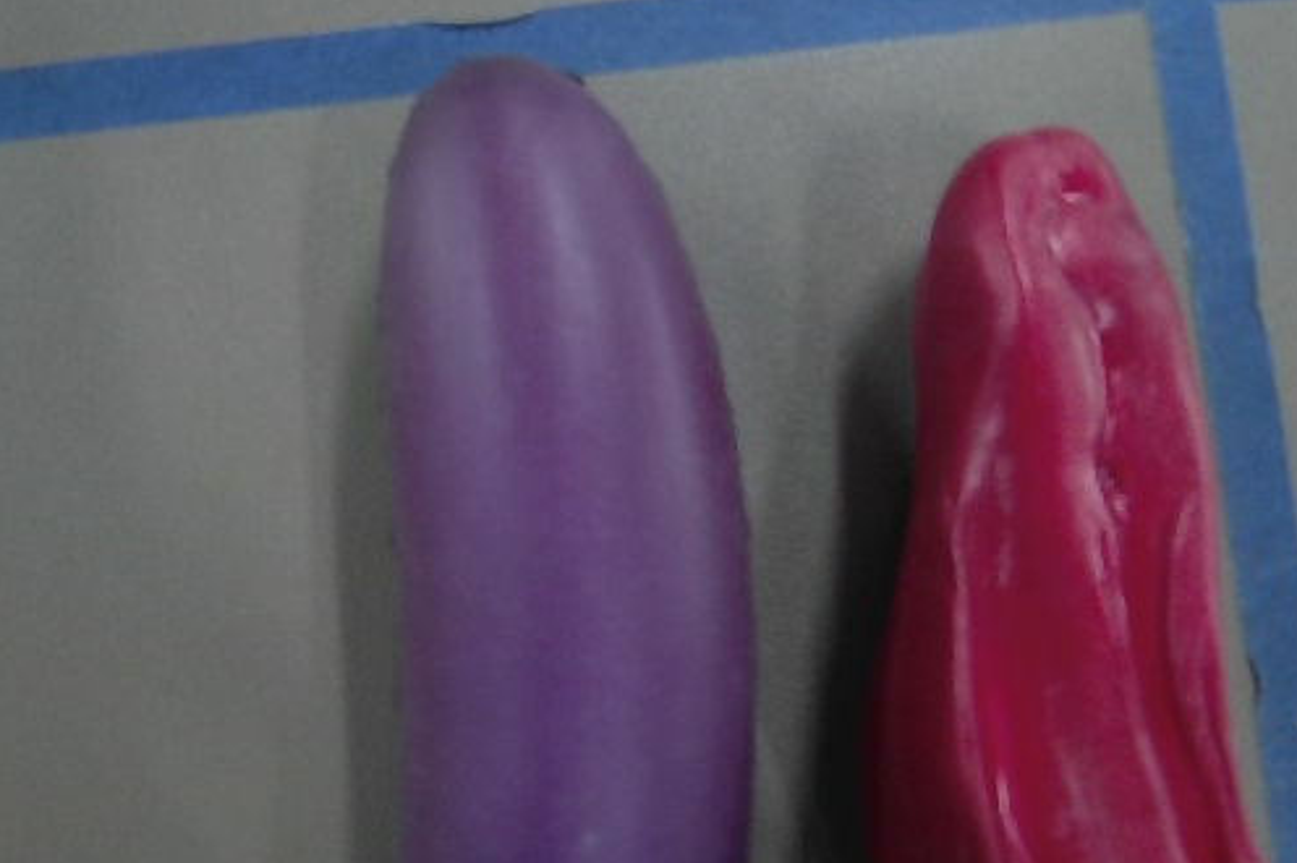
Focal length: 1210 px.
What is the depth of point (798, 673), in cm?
16.2
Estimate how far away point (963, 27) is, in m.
0.167
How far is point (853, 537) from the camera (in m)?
0.163
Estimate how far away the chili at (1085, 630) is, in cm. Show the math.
Actual size ~ 3.7 cm
Endpoints: (881, 667), (1221, 606)
Size in pixels = sqrt((1221 - 881)**2 + (667 - 606)**2) = 345 px
Depth = focal length * actual size / size in pixels = 1210 * 3.7 / 345 = 13.0 cm
